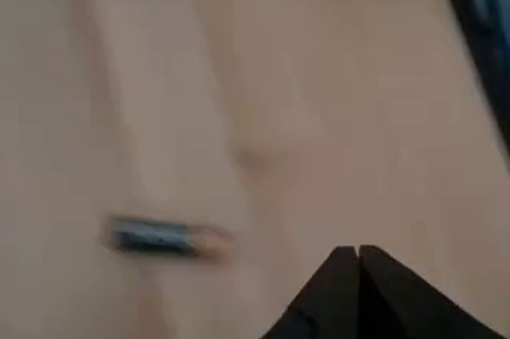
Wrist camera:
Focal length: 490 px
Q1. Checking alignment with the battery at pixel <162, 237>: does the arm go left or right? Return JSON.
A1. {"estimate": "left"}

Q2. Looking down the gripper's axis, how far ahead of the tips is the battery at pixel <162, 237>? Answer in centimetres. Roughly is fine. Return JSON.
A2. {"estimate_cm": 9}

